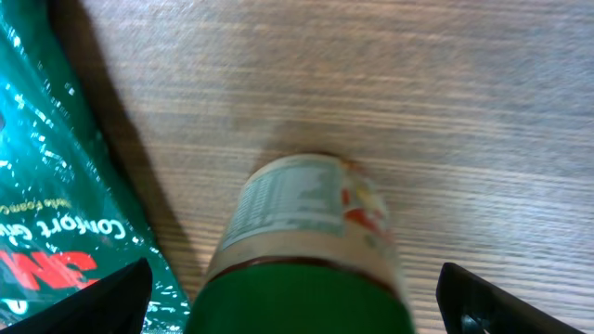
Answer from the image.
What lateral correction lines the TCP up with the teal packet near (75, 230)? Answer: Left: 105 mm
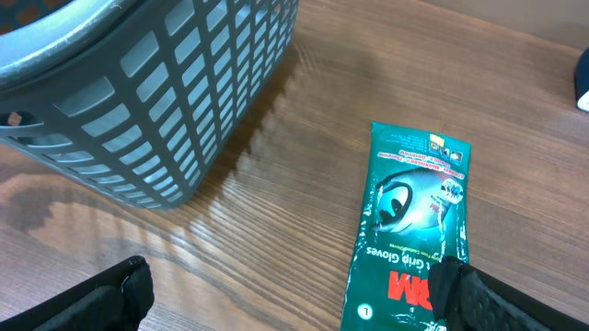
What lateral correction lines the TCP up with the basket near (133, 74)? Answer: Left: 88 mm
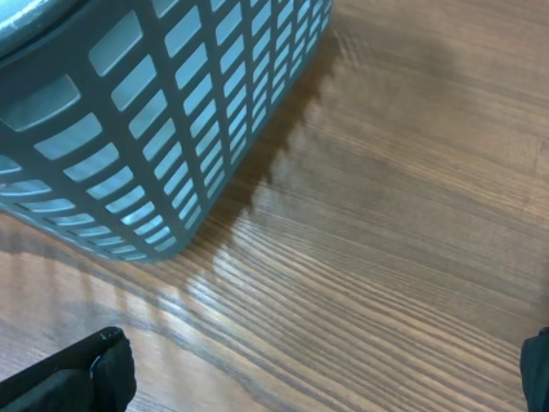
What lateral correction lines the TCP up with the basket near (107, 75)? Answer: Left: 88 mm
